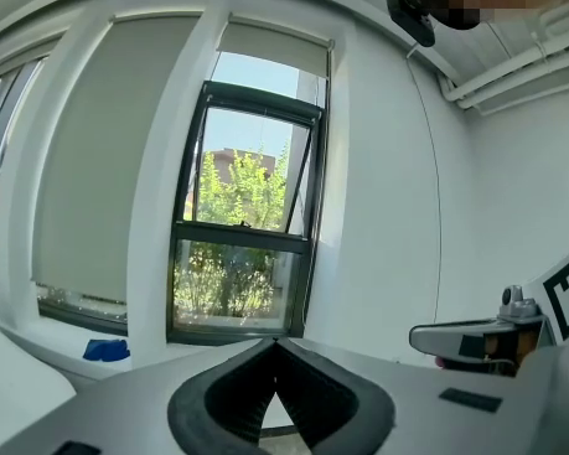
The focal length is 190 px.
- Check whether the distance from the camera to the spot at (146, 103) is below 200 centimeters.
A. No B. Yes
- B
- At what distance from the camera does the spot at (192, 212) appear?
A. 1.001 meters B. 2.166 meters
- A
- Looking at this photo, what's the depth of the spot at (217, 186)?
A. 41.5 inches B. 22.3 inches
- A
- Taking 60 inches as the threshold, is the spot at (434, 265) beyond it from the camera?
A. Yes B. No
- B
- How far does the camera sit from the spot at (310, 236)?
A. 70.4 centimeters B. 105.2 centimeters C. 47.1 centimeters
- B
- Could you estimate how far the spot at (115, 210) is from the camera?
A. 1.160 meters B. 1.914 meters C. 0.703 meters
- C
